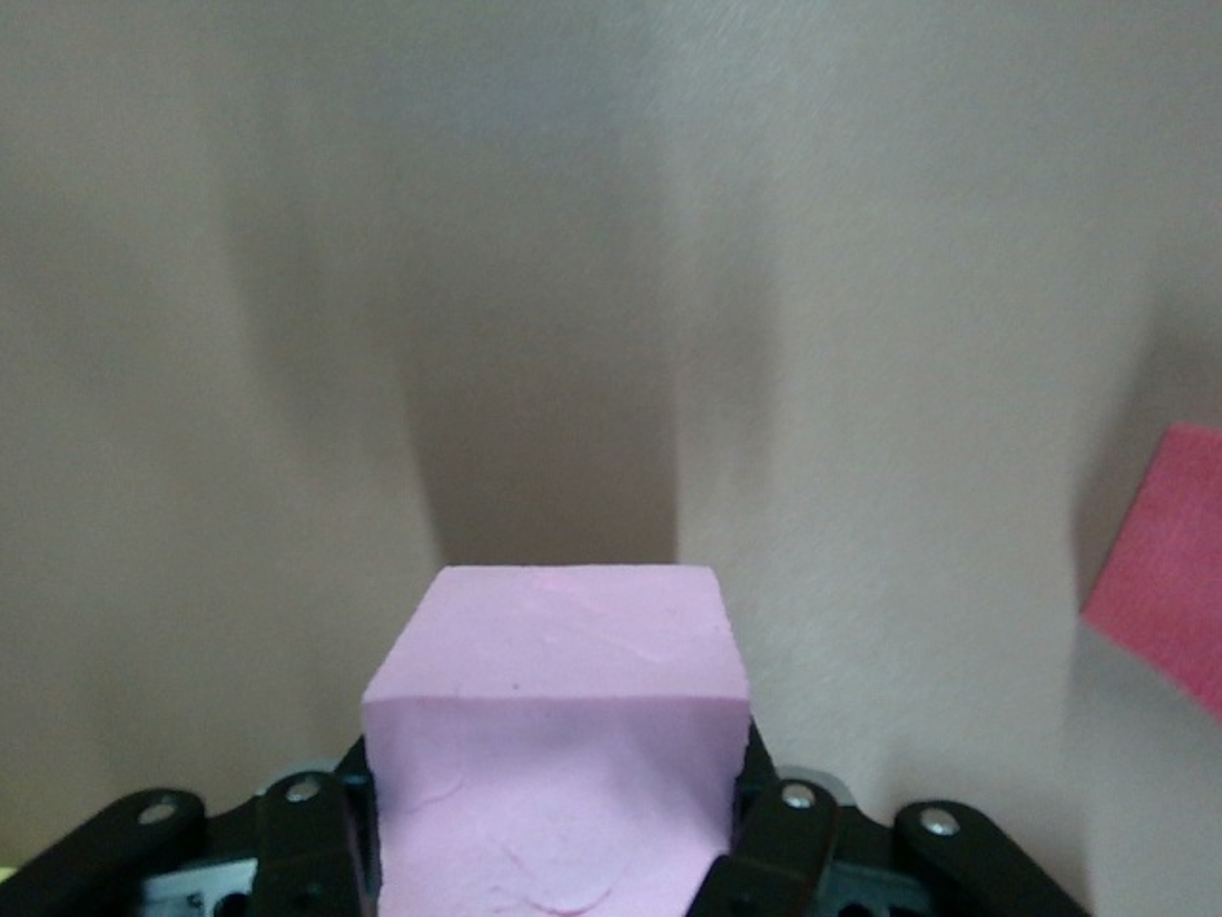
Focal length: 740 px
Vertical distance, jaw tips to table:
5.9 cm
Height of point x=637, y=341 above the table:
0.0 cm
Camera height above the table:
20.5 cm
